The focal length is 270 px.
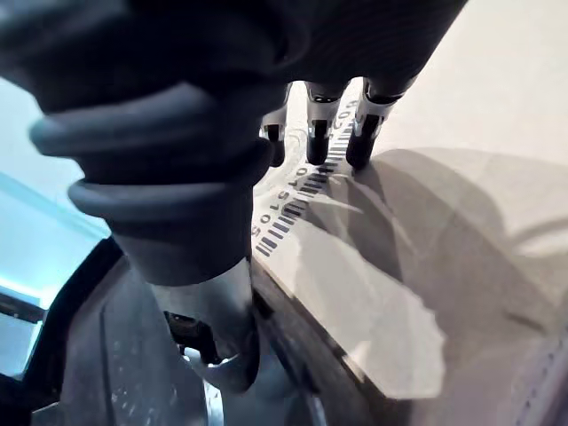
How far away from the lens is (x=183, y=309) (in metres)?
0.064

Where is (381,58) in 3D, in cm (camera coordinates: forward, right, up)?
(6.4, 2.5, 3.9)

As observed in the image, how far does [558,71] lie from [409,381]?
125 millimetres

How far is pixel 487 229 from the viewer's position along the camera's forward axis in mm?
86

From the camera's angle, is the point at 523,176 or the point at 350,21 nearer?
the point at 350,21

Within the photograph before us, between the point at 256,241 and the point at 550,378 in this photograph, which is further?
the point at 256,241

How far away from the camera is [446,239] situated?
0.303ft

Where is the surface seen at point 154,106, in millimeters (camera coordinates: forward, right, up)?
(44, -20, 19)

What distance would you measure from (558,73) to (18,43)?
159 mm

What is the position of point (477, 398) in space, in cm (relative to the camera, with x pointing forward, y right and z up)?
(6.5, 4.9, -4.3)

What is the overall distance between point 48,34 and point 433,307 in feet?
0.346

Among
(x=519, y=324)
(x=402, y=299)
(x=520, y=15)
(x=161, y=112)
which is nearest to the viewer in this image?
(x=161, y=112)

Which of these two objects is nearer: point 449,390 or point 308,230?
point 449,390

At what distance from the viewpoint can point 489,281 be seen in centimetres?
7.9

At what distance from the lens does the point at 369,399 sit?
0.078m

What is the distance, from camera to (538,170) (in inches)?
3.39

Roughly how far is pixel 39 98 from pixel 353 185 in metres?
0.120

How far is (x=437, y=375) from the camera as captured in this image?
0.238 feet

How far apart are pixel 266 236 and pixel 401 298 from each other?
79mm

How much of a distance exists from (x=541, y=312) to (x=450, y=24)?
0.075 metres

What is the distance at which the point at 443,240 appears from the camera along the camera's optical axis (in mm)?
93

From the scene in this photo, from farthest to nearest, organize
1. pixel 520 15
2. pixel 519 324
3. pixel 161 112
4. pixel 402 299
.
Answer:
pixel 520 15 → pixel 402 299 → pixel 519 324 → pixel 161 112

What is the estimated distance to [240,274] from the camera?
0.066 meters
